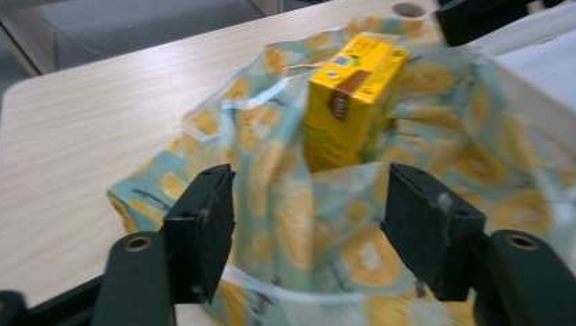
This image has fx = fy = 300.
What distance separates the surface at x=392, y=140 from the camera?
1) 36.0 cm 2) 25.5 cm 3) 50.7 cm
2)
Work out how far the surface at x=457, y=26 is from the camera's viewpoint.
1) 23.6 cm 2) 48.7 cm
1)
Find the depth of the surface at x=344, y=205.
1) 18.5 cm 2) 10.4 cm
1)
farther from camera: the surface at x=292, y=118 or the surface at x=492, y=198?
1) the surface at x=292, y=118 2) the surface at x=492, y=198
2)
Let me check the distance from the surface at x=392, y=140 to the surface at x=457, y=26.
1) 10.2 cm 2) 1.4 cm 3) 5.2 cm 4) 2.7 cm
1)
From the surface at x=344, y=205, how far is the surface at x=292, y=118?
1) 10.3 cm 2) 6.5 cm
2)
